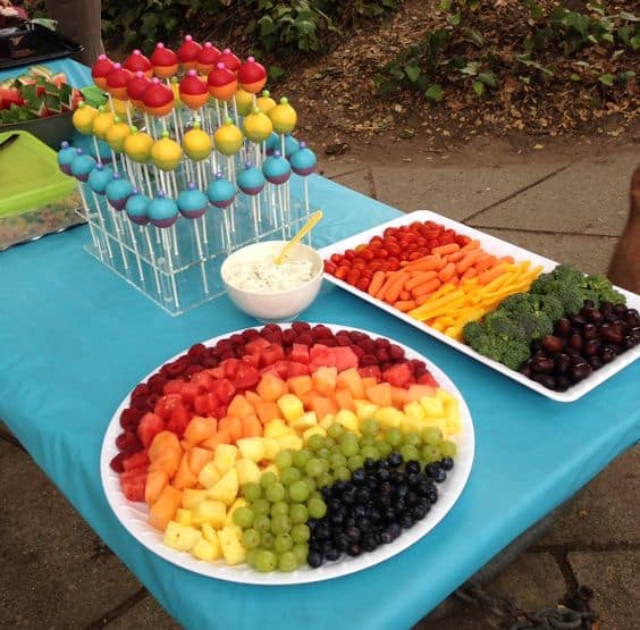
Input: How far into the scene is pixel (411, 337), counting from the camera? (Unit: meters) Just the number.
Output: 1.42
Input: The cantaloupe chunk at (165, 507) is how far from the camera? (Unit: meters) Just the number.
Output: 1.13
Input: What distance separates the yellow spoon from the camera? (Unit: meters) Just the number.
Output: 1.44
